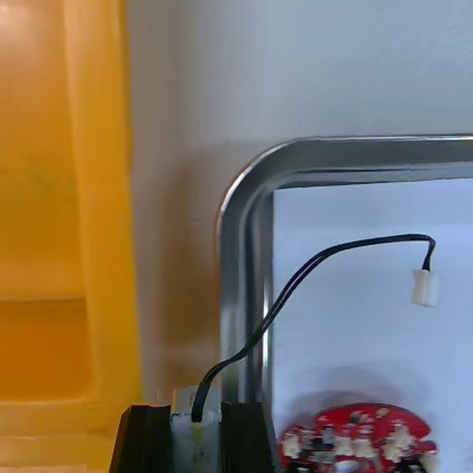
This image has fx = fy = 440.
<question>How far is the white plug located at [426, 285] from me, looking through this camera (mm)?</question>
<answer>223</answer>
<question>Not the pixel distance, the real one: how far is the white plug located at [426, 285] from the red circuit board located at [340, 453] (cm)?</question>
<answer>9.9</answer>
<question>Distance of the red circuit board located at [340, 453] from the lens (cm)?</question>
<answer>23.0</answer>
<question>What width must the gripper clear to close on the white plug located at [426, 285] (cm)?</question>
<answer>1.3</answer>
